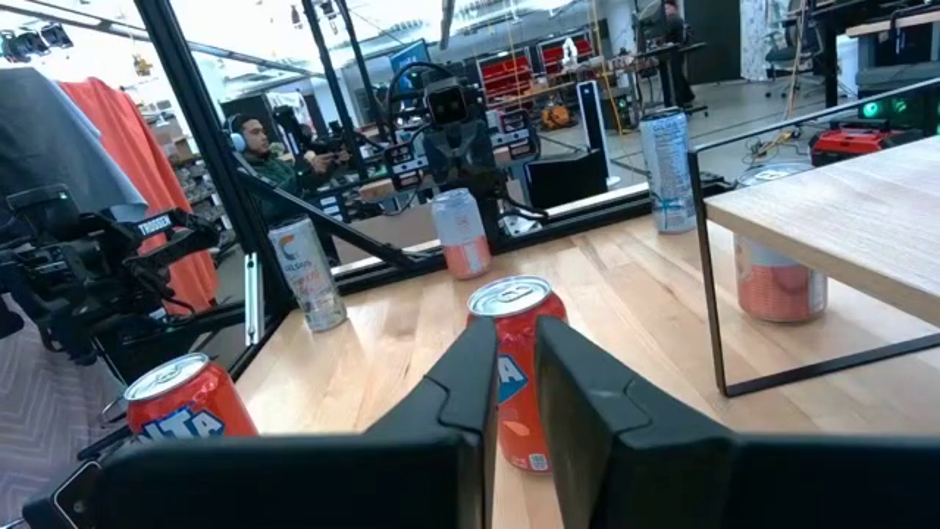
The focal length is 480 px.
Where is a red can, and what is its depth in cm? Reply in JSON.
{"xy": [184, 401], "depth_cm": 30.9}
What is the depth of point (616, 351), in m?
0.426
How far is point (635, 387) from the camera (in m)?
0.073
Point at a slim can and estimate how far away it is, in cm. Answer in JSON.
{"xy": [301, 257], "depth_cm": 62.6}
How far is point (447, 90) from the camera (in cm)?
56.8
